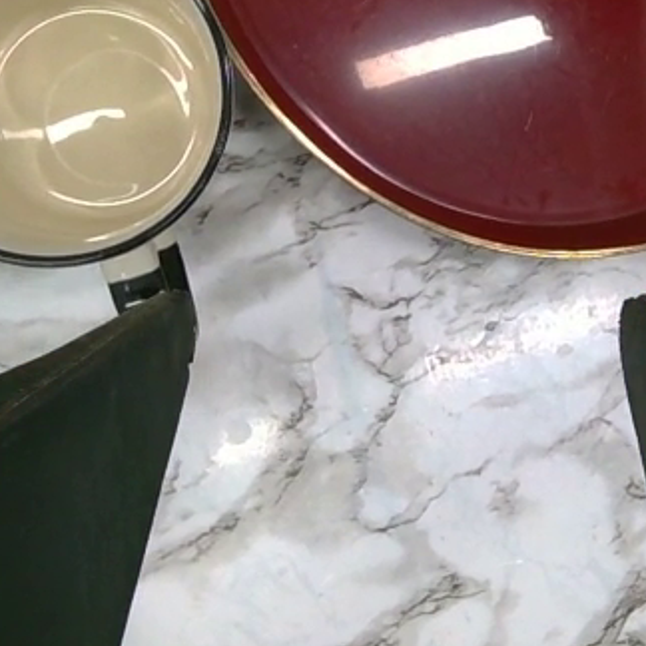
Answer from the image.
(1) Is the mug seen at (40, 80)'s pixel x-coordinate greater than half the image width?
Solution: no
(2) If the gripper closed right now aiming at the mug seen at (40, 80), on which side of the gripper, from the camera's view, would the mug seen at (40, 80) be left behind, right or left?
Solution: left
